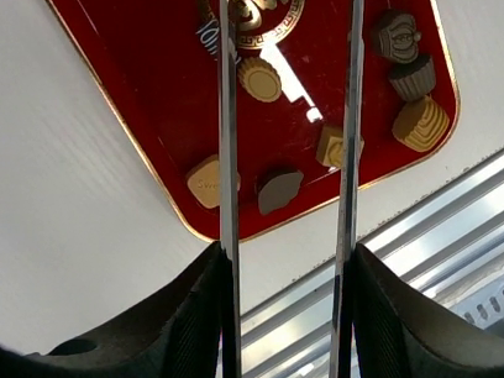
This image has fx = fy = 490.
(1) Which direction, right or left, do you sweep the chocolates seen at (419, 124) to get it farther from the gripper, as the camera sees it?
Solution: Right.
(2) Pushing the tray seen at (136, 9) leftward: does that bring it nearer the image centre?
Solution: No.
